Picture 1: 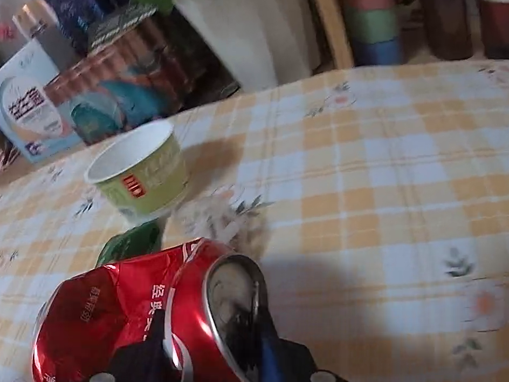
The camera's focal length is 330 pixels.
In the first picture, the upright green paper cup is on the left.
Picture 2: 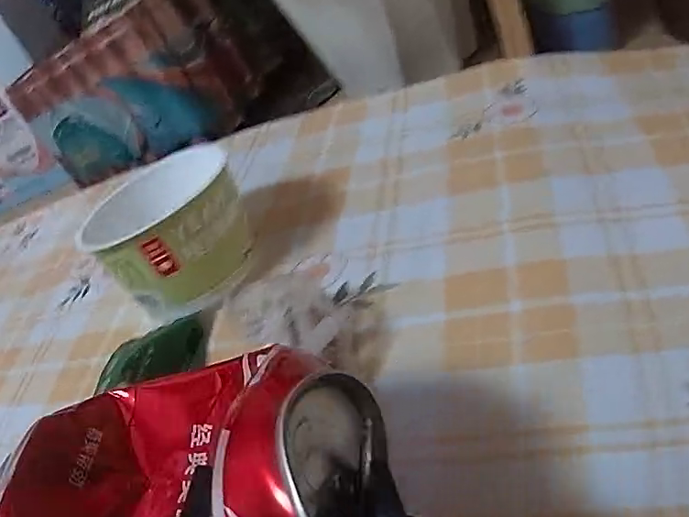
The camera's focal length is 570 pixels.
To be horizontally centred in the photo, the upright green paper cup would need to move right.
